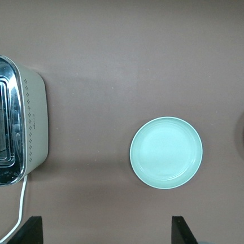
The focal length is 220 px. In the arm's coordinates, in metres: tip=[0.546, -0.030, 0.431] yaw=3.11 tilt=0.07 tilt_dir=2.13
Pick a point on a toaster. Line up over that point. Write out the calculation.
Toaster: at (29, 121)
Going straight down, the gripper lands at: (111, 136)
Gap right in the picture ≈ -0.162 m
Gap up in the picture ≈ 0.056 m
Picture right, in the arm's axes = (cos(yaw), sin(yaw)) = (cos(3.11), sin(3.11)) = (-1.000, 0.032)
Picture up, in the arm's axes = (-sin(yaw), cos(yaw)) = (-0.032, -1.000)
Move = gap right · picture right + gap up · picture up = -0.162 · (-1.000, 0.032) + 0.056 · (-0.032, -1.000) = (0.160, -0.061) m
New position = tip + move = (0.546, -0.030) + (0.160, -0.061) = (0.706, -0.091) m
Distance to move = √(0.160² + (-0.061)²) = 0.171 m
Lined up already (within 0.02 m)? 0.171 ≥ 0.02, so no
